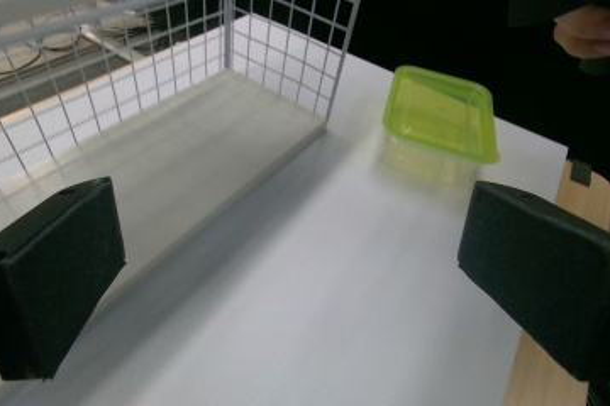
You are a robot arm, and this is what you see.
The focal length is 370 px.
- required jaw opening for the green tray (centimeters): 11.2
